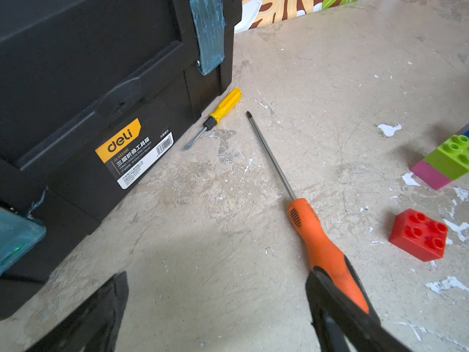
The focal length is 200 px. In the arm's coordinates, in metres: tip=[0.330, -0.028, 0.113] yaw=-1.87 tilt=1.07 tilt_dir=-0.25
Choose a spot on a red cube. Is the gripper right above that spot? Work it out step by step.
Red cube: at (419, 233)
Going straight down, the gripper lands at: (228, 299)
Offset right in the picture ≈ 0.175 m
Offset up in the picture ≈ 0.046 m
Picture right, in the arm's axes = (cos(yaw), sin(yaw)) = (cos(-1.87), sin(-1.87)) = (-0.295, -0.956)
Picture up, in the arm's axes = (-sin(yaw), cos(yaw)) = (0.956, -0.295)
Move = offset right × picture right + offset up × picture up = 0.175 × (-0.295, -0.956) + 0.046 × (0.956, -0.295) = (-0.008, -0.181) m
Goal = tip + move = (0.330, -0.028) + (-0.008, -0.181) = (0.322, -0.209) m
Distance to move = √((-0.008)² + (-0.181)²) = 0.181 m
Lined up (within 0.02 m)? 0.181 ≥ 0.02, so no
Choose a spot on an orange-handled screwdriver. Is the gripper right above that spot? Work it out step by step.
Orange-handled screwdriver: at (327, 257)
Going straight down, the gripper lands at: (228, 299)
Offset right in the picture ≈ 0.085 m
Offset up in the picture ≈ 0.026 m
Picture right, in the arm's axes = (cos(yaw), sin(yaw)) = (cos(-1.87), sin(-1.87)) = (-0.295, -0.956)
Picture up, in the arm's axes = (-sin(yaw), cos(yaw)) = (0.956, -0.295)
Move = offset right × picture right + offset up × picture up = 0.085 × (-0.295, -0.956) + 0.026 × (0.956, -0.295) = (0.000, -0.089) m
Goal = tip + move = (0.330, -0.028) + (0.000, -0.089) = (0.330, -0.117) m
Distance to move = √(0.000² + (-0.089)²) = 0.089 m
Lined up (within 0.02 m)? 0.089 ≥ 0.02, so no
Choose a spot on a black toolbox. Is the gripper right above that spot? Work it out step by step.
Black toolbox: at (75, 88)
Going straight down, the gripper lands at: (228, 299)
Offset right in the picture ≈ -0.100 m
Offset up in the picture ≈ 0.114 m
Picture right, in the arm's axes = (cos(yaw), sin(yaw)) = (cos(-1.87), sin(-1.87)) = (-0.295, -0.956)
Picture up, in the arm's axes = (-sin(yaw), cos(yaw)) = (0.956, -0.295)
Move = offset right × picture right + offset up × picture up = -0.100 × (-0.295, -0.956) + 0.114 × (0.956, -0.295) = (0.138, 0.062) m
Goal = tip + move = (0.330, -0.028) + (0.138, 0.062) = (0.468, 0.034) m
Distance to move = √(0.138² + 0.062²) = 0.151 m
Lined up (within 0.02 m)? 0.151 ≥ 0.02, so no
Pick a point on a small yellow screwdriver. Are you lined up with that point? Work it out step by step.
Small yellow screwdriver: at (232, 99)
Going straight down, the gripper lands at: (228, 299)
Offset right in the picture ≈ 0.012 m
Offset up in the picture ≈ 0.240 m
Picture right, in the arm's axes = (cos(yaw), sin(yaw)) = (cos(-1.87), sin(-1.87)) = (-0.295, -0.956)
Picture up, in the arm's axes = (-sin(yaw), cos(yaw)) = (0.956, -0.295)
Move = offset right × picture right + offset up × picture up = 0.012 × (-0.295, -0.956) + 0.240 × (0.956, -0.295) = (0.226, -0.082) m
Goal = tip + move = (0.330, -0.028) + (0.226, -0.082) = (0.556, -0.110) m
Distance to move = √(0.226² + (-0.082)²) = 0.240 m
Lined up (within 0.02 m)? 0.240 ≥ 0.02, so no
